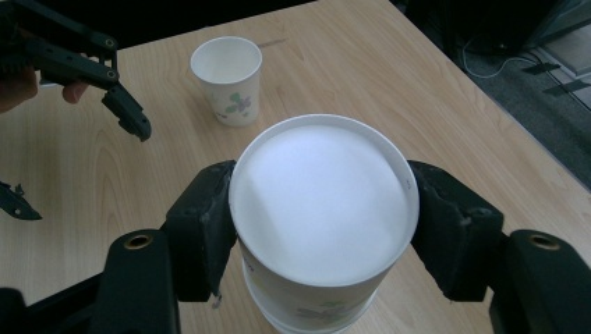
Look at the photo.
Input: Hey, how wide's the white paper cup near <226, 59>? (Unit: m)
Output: Roughly 0.06 m.
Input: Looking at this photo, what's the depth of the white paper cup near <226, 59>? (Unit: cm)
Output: Estimated at 34 cm.
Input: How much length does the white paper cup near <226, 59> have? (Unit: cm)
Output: Looks like 9 cm.
